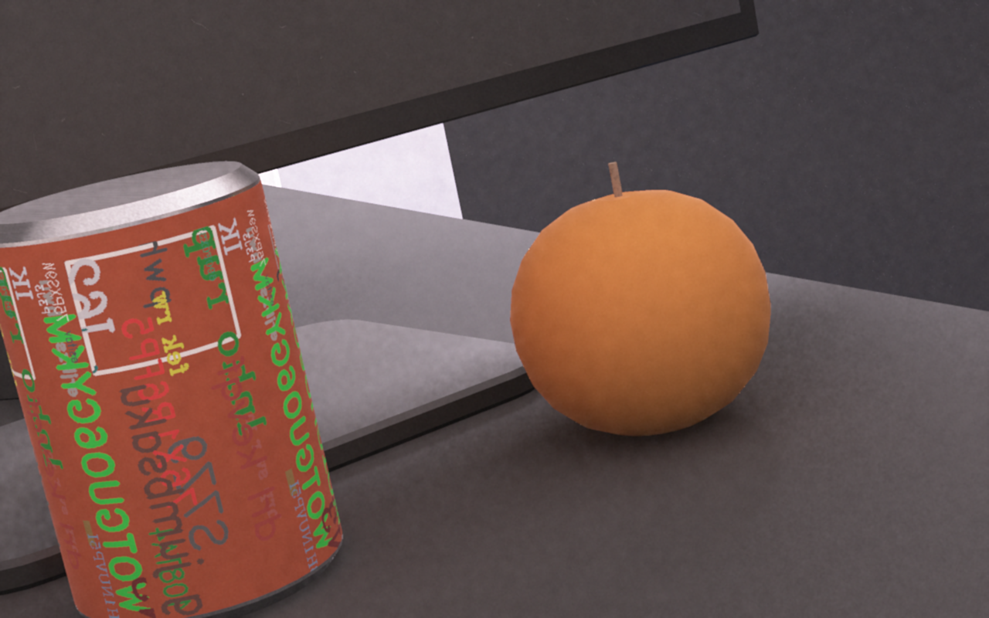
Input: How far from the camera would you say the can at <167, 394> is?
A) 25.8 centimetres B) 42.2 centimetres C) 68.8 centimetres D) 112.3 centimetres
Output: B
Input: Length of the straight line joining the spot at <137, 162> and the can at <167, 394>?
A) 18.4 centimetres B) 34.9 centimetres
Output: A
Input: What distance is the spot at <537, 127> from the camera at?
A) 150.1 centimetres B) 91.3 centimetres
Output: A
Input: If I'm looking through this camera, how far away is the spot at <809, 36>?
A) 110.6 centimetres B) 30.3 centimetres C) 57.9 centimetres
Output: A
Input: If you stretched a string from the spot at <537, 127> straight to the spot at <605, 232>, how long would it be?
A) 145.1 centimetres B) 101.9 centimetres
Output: B
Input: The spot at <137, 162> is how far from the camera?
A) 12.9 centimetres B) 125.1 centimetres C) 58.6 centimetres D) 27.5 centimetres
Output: C
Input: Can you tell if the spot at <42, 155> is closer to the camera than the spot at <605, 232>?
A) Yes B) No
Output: B
